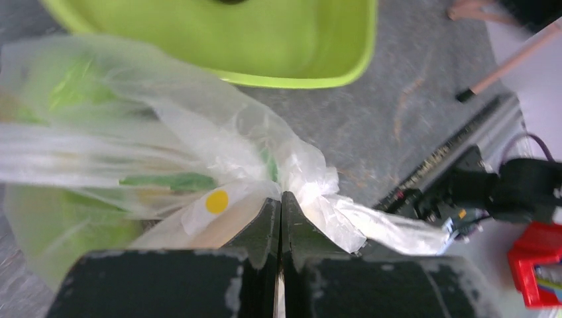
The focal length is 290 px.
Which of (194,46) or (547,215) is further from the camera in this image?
(547,215)

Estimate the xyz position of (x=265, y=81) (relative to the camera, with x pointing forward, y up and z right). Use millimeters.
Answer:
(231, 64, -16)

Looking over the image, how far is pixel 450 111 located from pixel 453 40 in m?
0.13

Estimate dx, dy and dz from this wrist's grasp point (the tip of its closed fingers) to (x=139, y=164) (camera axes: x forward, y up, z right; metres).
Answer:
(0.025, 0.016, -0.087)

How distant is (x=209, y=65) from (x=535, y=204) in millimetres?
430

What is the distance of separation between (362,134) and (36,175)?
341 millimetres

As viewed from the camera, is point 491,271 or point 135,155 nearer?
point 135,155

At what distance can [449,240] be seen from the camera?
0.49m

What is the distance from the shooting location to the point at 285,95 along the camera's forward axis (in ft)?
1.09

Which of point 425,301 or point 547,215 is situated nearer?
point 425,301

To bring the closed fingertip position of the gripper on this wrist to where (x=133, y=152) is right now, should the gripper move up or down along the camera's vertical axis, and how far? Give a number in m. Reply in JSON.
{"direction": "up", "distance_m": 0.023}

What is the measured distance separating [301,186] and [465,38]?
0.54 meters

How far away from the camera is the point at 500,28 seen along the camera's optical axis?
559 mm

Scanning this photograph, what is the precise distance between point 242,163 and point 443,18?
503 mm

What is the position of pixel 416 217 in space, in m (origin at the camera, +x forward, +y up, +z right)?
(0.446, -0.089, 0.204)

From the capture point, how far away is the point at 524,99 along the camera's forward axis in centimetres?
61.4

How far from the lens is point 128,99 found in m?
0.17

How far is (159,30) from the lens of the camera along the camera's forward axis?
0.26 meters

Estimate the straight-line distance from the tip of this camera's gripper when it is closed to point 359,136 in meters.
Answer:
0.27

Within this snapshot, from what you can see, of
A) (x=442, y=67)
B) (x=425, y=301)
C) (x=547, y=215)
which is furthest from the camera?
(x=442, y=67)

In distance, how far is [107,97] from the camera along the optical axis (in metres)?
0.18

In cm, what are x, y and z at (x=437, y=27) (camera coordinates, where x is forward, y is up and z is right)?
(47.5, 22.2, 25.4)

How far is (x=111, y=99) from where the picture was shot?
0.18 m

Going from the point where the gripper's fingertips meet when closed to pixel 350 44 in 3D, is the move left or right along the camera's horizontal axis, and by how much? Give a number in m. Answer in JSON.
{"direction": "right", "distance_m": 0.071}

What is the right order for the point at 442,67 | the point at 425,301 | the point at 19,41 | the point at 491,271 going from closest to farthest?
the point at 425,301, the point at 19,41, the point at 442,67, the point at 491,271

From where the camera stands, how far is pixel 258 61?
312mm

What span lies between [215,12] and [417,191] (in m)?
0.38
